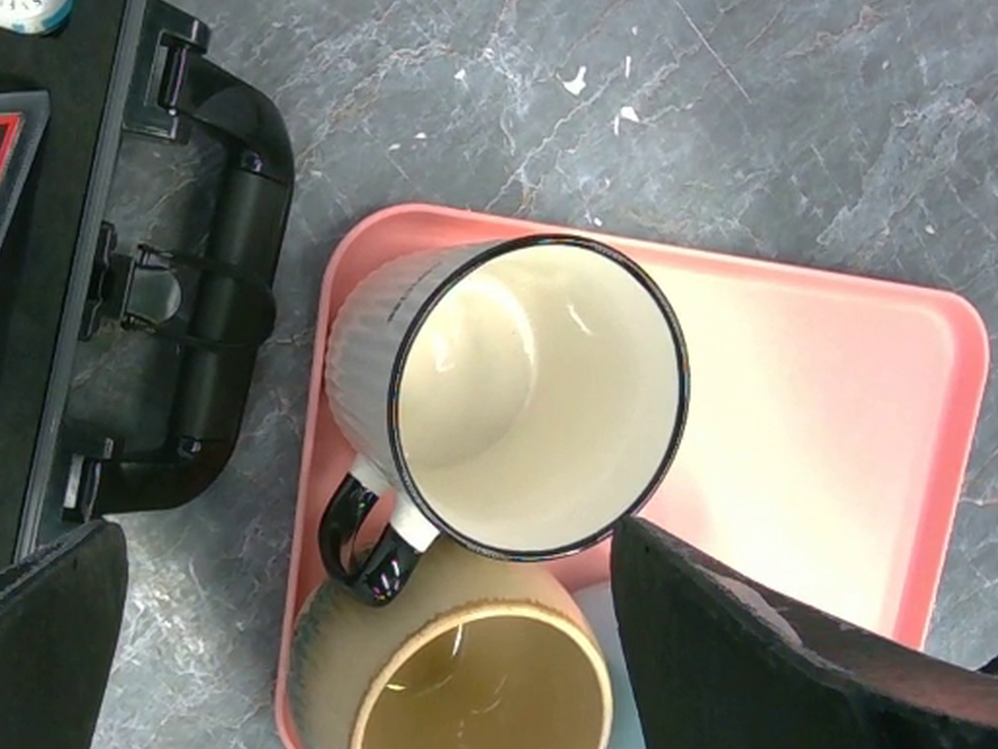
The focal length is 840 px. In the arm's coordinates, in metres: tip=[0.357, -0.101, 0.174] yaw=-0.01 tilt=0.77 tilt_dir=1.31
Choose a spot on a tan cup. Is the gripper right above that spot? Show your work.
Tan cup: at (450, 701)
Where the gripper would land: (262, 421)
Offset right in the image ≈ 0.065 m
Offset up in the image ≈ -0.105 m
Image right, in the arm's axes = (cos(yaw), sin(yaw)) = (cos(-0.01), sin(-0.01)) = (1.000, -0.010)
Image up, in the arm's axes = (-sin(yaw), cos(yaw)) = (0.010, 1.000)
Move = offset right × image right + offset up × image up = 0.065 × (1.000, -0.010) + (-0.105) × (0.010, 1.000) = (0.064, -0.106) m
Goal = tip + move = (0.357, -0.101) + (0.064, -0.106) = (0.421, -0.207) m
Length of the move = √(0.064² + (-0.106)²) = 0.124 m
Lined up (within 0.02 m)? 0.124 ≥ 0.02, so no
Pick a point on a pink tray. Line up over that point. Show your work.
Pink tray: at (833, 360)
Where the gripper would land: (262, 421)
Offset right in the image ≈ 0.249 m
Offset up in the image ≈ 0.016 m
Image right, in the arm's axes = (cos(yaw), sin(yaw)) = (cos(-0.01), sin(-0.01)) = (1.000, -0.010)
Image up, in the arm's axes = (-sin(yaw), cos(yaw)) = (0.010, 1.000)
Move = offset right × image right + offset up × image up = 0.249 × (1.000, -0.010) + 0.016 × (0.010, 1.000) = (0.249, 0.014) m
Goal = tip + move = (0.357, -0.101) + (0.249, 0.014) = (0.606, -0.087) m
Length of the move = √(0.249² + 0.014²) = 0.249 m
Lined up before the move (within 0.02 m)? 0.249 ≥ 0.02, so no
